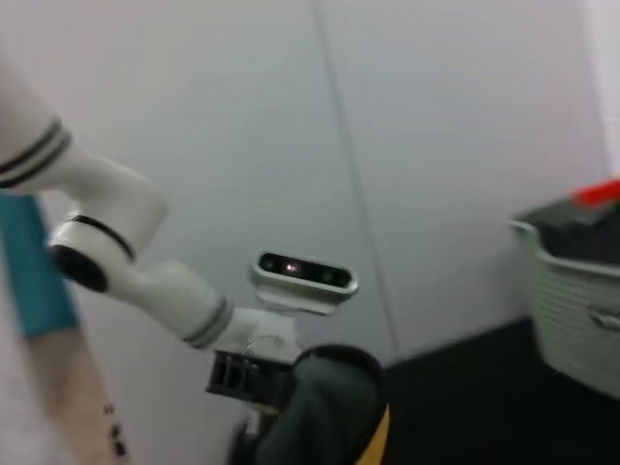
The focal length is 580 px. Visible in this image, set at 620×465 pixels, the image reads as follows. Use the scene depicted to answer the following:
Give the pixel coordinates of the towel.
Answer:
[329, 407]

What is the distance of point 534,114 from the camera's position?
926 mm

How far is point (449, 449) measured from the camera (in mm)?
658

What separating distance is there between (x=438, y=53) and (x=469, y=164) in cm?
17.4

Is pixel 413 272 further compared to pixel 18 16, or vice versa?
pixel 413 272

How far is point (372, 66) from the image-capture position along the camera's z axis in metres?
0.846

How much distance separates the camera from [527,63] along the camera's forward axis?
2.971ft

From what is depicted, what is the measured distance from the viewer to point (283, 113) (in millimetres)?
829

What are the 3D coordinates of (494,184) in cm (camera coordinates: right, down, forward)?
(28.1, -7.9, 93.2)

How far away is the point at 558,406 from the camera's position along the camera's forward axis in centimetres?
68.7

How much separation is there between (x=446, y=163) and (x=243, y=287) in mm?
362

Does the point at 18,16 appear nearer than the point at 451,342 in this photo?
Yes

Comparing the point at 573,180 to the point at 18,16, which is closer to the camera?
the point at 18,16

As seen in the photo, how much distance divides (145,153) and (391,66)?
14.55 inches

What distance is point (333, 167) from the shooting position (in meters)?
0.861

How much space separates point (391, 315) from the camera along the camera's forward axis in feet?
3.040

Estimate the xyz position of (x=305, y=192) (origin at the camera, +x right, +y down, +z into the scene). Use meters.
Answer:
(-0.016, -0.062, 0.858)

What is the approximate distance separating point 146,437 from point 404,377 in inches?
14.89
